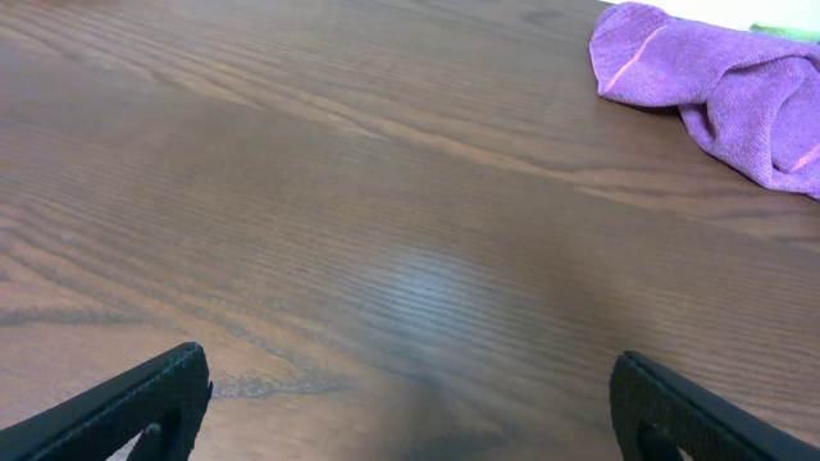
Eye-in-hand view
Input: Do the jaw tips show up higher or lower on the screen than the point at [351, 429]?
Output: higher
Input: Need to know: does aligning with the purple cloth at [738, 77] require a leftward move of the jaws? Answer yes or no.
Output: no
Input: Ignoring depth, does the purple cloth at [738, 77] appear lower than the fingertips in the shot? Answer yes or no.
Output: no
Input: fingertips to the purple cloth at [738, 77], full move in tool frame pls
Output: 248 mm to the right, 46 mm up and 259 mm forward
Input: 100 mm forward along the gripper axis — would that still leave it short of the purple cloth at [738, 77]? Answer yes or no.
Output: yes
